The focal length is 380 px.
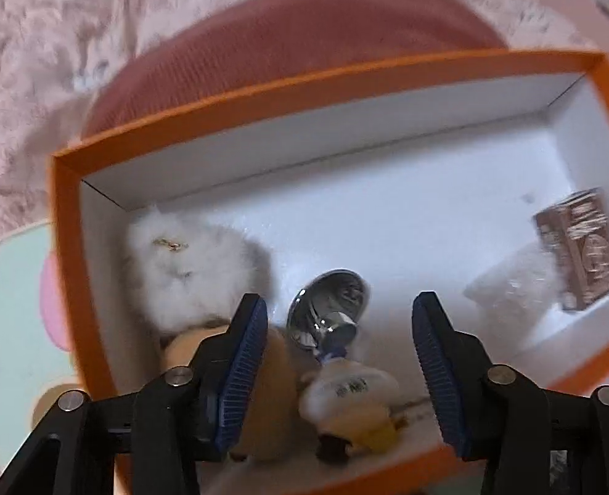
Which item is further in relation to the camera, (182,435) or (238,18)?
(238,18)

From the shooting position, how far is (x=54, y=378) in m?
0.152

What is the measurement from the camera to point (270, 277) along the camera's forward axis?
0.162 m

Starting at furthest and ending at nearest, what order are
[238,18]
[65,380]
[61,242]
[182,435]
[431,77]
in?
[238,18] → [65,380] → [431,77] → [61,242] → [182,435]

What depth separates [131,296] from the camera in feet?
0.425

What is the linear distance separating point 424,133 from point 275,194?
0.077 m

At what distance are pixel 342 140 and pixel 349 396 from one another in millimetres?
101

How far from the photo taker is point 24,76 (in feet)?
1.019

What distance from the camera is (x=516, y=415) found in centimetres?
6.1

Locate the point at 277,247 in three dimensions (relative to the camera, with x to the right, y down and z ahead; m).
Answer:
(-0.012, 0.000, 0.164)

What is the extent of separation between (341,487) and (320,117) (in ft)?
0.406

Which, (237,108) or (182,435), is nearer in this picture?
(182,435)

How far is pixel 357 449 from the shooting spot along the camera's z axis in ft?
0.381

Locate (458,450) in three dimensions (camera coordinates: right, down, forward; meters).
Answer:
(0.031, 0.044, 0.067)

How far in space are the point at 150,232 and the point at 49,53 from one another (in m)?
0.389

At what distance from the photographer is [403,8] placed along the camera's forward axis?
20.3cm

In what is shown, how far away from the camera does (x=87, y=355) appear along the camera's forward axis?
96 mm

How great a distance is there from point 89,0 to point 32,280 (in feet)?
1.272

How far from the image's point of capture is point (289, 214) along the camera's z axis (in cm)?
16.6

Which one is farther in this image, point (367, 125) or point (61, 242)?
point (367, 125)

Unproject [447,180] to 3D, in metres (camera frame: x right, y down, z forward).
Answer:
(0.069, -0.031, 0.172)

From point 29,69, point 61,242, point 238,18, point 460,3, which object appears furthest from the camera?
point 29,69

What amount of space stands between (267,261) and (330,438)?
7.8 centimetres
